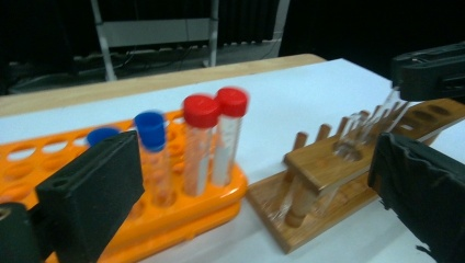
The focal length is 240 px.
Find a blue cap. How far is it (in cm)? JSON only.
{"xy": [149, 119], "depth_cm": 12.6}
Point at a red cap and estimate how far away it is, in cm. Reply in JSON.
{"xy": [231, 98], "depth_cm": 14.4}
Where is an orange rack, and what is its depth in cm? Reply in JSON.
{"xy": [157, 227], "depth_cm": 15.9}
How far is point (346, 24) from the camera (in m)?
1.157
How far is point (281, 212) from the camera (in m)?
0.209
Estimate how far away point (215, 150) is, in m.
0.165
